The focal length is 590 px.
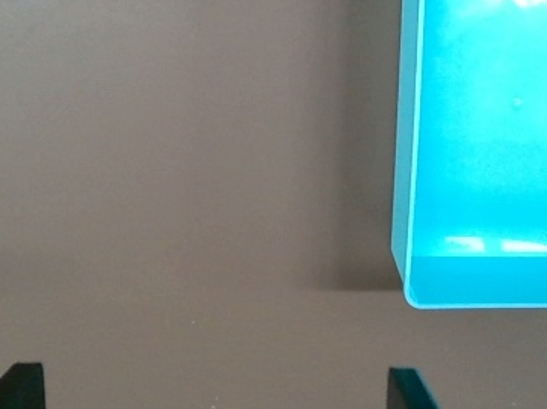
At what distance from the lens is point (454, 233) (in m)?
0.576

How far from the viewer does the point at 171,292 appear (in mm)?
587

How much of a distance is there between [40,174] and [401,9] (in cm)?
37.3

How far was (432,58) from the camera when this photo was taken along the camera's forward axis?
0.534 metres

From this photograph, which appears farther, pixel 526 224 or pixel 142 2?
pixel 526 224

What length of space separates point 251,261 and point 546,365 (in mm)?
321

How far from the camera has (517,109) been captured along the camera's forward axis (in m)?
0.547

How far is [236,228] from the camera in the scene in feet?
1.878

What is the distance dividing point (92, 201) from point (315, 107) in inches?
9.12

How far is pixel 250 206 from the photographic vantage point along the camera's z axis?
56.7cm

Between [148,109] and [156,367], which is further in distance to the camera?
[156,367]

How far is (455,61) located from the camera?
1.757 feet

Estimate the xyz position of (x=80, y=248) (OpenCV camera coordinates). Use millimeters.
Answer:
(-190, 43, 575)

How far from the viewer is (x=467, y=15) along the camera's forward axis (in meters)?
0.526

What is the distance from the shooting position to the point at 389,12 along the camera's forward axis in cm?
52.5

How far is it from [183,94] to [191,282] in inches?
7.33

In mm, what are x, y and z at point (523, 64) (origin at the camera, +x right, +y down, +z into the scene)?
(232, -130, 537)

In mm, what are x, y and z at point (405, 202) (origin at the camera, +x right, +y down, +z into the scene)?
(110, -2, 493)

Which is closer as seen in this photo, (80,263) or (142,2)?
(142,2)

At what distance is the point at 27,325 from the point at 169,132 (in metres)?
0.248

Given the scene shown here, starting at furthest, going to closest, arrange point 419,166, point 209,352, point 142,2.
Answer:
1. point 209,352
2. point 419,166
3. point 142,2

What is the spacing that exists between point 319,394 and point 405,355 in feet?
0.319

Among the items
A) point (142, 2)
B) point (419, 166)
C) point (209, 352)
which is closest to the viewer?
point (142, 2)
